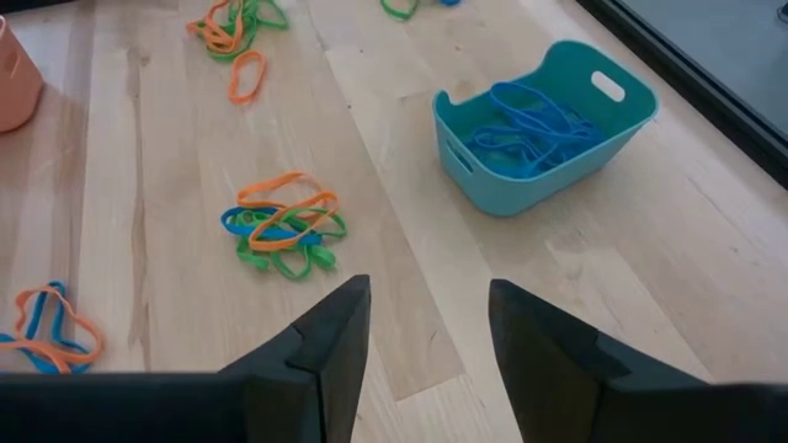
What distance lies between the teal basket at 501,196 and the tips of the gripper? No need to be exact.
0.18m.
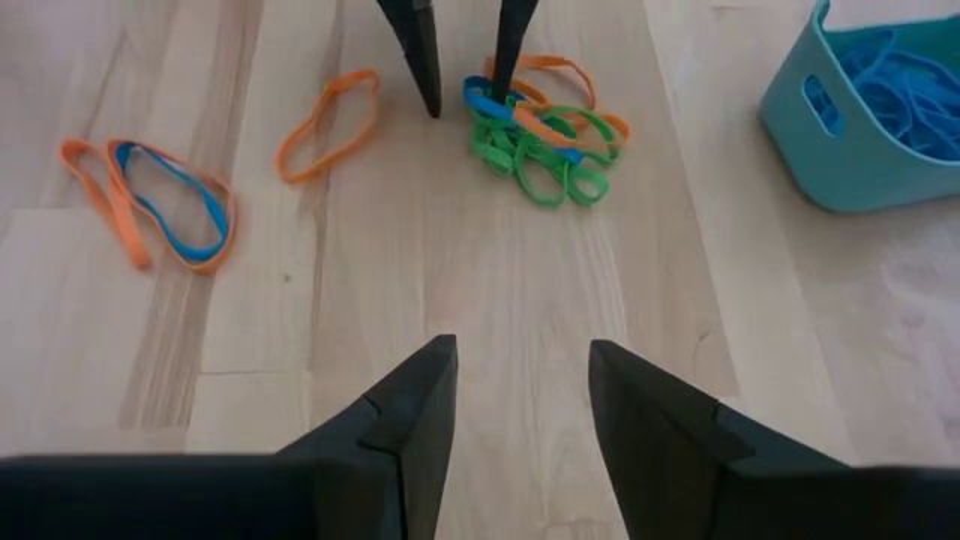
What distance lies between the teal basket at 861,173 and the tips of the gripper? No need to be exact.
0.21m.
